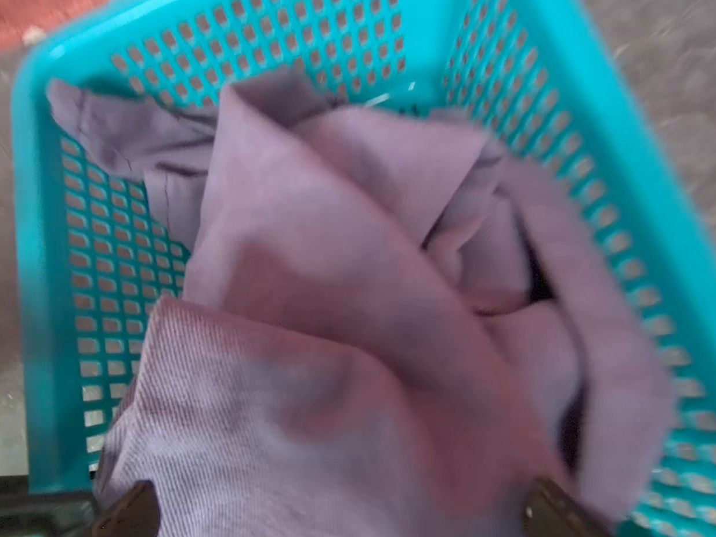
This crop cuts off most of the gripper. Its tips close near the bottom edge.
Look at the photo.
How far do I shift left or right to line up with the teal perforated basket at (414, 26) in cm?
4.7 centimetres right.
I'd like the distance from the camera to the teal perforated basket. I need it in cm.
24.5 centimetres.
